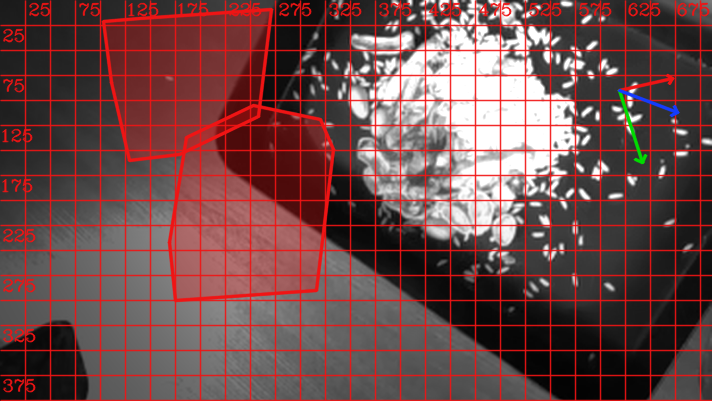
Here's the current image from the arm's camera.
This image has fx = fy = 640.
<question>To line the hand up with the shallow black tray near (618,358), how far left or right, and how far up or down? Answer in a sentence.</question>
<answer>The offset is 11.6 centimetres to the right and 18.5 centimetres down.</answer>
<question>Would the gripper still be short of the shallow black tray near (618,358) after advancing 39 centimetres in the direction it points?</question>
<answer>no</answer>
